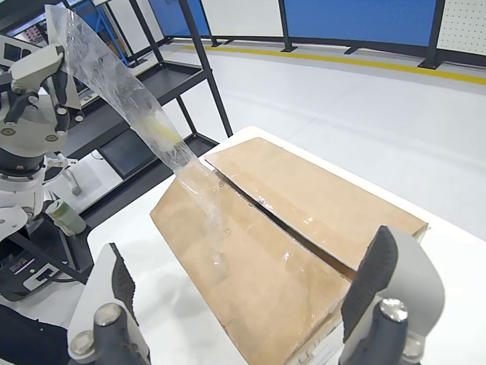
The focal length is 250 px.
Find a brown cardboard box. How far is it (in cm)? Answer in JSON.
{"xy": [298, 228], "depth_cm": 29.2}
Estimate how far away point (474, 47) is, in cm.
154.3
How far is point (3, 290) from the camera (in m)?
1.033
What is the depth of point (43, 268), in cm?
109.6
